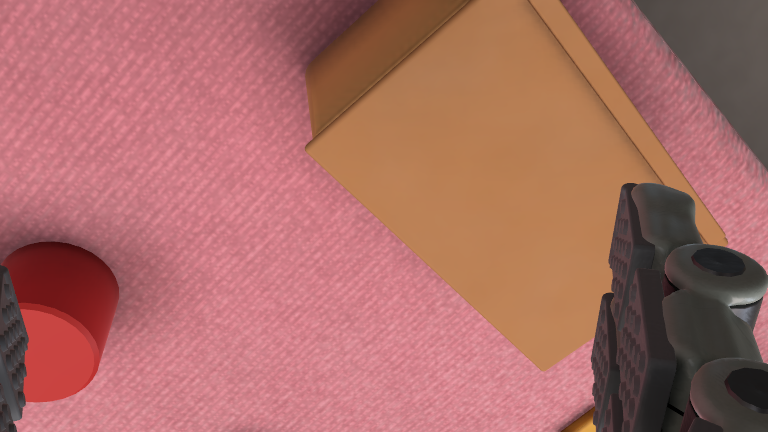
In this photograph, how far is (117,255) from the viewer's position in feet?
1.182

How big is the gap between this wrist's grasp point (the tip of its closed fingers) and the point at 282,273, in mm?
239

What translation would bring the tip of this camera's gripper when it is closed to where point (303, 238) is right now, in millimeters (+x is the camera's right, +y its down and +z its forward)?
(-29, -3, 226)

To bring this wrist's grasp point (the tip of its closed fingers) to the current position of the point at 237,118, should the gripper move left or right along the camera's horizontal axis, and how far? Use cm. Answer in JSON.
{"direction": "left", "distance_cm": 5.6}

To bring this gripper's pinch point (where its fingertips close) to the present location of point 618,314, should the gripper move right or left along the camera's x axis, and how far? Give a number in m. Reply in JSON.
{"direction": "right", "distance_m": 0.055}

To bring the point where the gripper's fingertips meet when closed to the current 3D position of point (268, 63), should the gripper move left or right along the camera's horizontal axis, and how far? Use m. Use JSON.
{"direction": "left", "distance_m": 0.040}

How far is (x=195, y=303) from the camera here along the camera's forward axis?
382 millimetres

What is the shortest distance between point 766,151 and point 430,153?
4.129 ft

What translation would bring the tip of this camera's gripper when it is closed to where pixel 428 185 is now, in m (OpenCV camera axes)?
(0.030, -0.027, 0.122)

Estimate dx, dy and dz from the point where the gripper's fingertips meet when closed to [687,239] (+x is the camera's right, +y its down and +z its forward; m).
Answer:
(0.064, -0.011, -0.026)

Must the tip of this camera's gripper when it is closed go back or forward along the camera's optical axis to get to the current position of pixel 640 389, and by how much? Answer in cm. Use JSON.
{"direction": "back", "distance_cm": 5.0}

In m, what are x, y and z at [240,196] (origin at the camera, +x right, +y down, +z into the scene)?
(-0.072, -0.010, 0.353)

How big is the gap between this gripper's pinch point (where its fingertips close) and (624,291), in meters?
0.059

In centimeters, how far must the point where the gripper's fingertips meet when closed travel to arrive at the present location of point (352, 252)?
23.5

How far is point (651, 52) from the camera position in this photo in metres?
0.346

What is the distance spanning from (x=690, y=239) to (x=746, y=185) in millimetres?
314

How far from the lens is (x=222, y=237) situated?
363mm

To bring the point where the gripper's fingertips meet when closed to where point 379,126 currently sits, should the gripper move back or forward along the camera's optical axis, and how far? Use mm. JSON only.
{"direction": "forward", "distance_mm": 107}

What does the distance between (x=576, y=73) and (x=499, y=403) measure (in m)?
0.266

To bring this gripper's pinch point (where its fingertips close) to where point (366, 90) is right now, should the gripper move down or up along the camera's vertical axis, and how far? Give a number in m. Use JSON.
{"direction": "up", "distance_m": 0.060}
